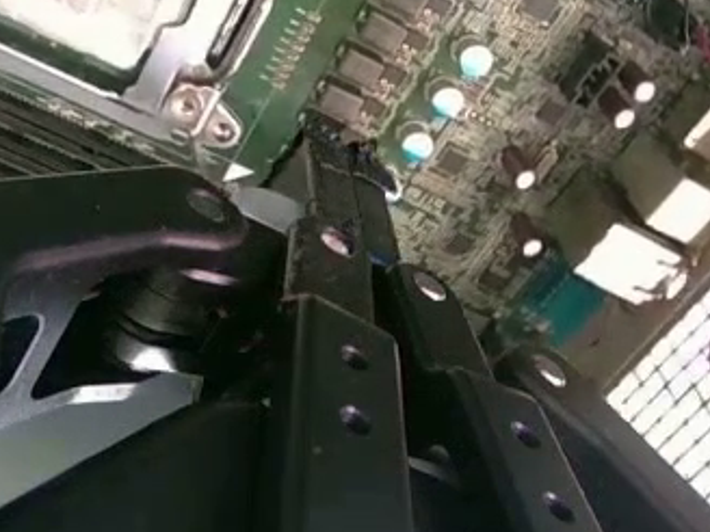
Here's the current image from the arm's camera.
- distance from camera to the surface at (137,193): 4.0 inches
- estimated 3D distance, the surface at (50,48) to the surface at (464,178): 4.4 inches
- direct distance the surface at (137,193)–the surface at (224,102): 4.7 inches
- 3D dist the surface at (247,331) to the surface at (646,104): 6.0 inches
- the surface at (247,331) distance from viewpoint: 4.4 inches
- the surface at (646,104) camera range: 8.9 inches
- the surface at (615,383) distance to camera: 9.2 inches
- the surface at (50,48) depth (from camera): 8.0 inches
